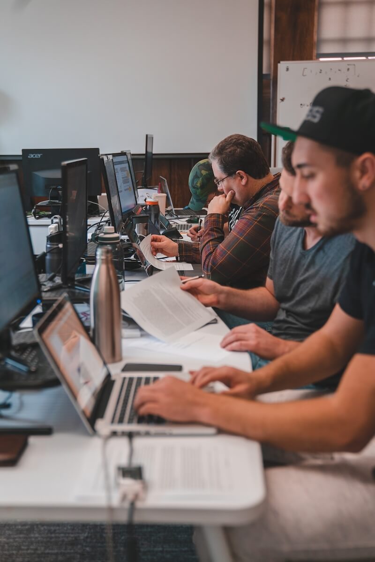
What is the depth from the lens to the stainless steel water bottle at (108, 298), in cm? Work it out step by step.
Edge pixels: (102, 246), (108, 364)
Real size across the view ≈ 26.9 cm
Size in pixels = √((108 - 102)² + (364 - 246)²) = 118 px
Focal length ≈ 510 px
Depth = focal length · real size / size in pixels = 510 · 26.9 / 118 = 116.3 cm
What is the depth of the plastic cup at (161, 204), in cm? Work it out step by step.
Edge pixels: (164, 193), (163, 215)
Real size across the view ≈ 14.4 cm
Size in pixels = √((164 - 163)² + (215 - 193)²) = 22 px
Depth = focal length · real size / size in pixels = 510 · 14.4 / 22 = 333.8 cm
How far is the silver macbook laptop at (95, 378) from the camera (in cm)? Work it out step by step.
Edge pixels: (49, 309), (214, 435)
Real size across the view ≈ 37.5 cm
Size in pixels = √((214 - 49)² + (435 - 309)²) = 208 px
Depth = focal length · real size / size in pixels = 510 · 37.5 / 208 = 91.9 cm
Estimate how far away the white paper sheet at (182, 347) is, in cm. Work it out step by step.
Edge pixels: (123, 347), (228, 352)
Real size across the view ≈ 26.9 cm
Size in pixels = √((228 - 123)² + (352 - 347)²) = 105 px
Depth = focal length · real size / size in pixels = 510 · 26.9 / 105 = 130.7 cm
